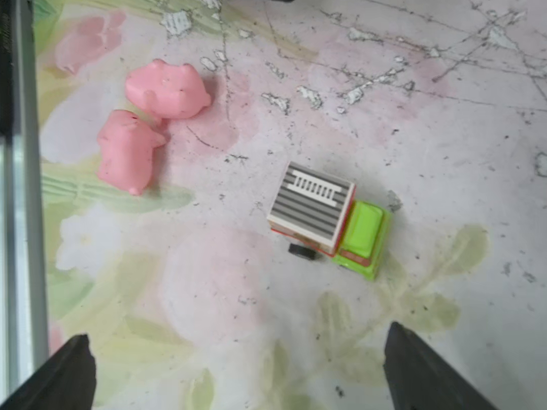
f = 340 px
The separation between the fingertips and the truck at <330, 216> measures 6.0 centimeters.
